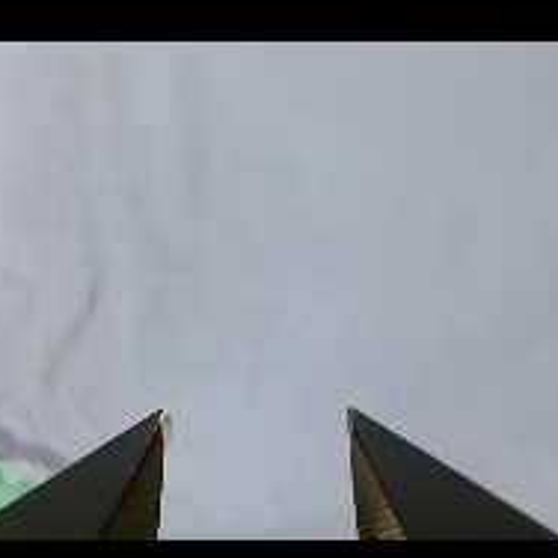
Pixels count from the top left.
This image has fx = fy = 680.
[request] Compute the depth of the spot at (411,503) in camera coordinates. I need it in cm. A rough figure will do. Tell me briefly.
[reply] In this image, the depth of the spot at (411,503) is roughly 12 centimeters.
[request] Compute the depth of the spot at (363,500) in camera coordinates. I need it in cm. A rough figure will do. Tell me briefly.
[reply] In this image, the depth of the spot at (363,500) is roughly 15 centimeters.
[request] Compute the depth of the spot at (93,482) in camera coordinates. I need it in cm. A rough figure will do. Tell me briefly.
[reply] In this image, the depth of the spot at (93,482) is roughly 12 centimeters.
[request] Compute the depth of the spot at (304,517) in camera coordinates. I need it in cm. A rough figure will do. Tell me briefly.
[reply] In this image, the depth of the spot at (304,517) is roughly 36 centimeters.
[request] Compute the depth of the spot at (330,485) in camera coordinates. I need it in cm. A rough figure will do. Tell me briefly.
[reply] In this image, the depth of the spot at (330,485) is roughly 36 centimeters.
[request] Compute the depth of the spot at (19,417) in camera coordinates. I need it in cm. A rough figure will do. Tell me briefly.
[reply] In this image, the depth of the spot at (19,417) is roughly 43 centimeters.
